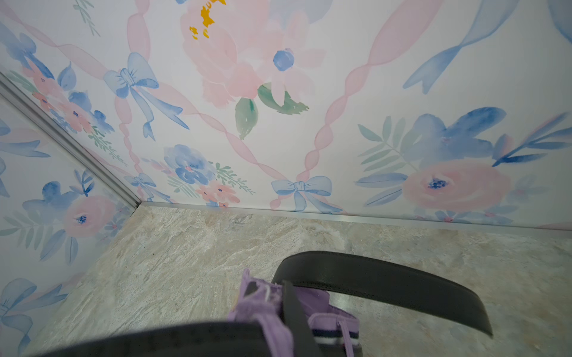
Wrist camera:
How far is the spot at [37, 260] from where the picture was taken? 570 mm
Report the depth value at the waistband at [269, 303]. 78 mm
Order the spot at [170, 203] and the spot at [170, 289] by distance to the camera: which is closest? The spot at [170, 289]
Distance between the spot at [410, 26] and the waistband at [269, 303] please 307 mm
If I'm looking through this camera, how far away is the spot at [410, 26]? 233 mm
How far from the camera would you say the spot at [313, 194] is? 478 mm
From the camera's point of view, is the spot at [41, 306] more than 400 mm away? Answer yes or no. Yes
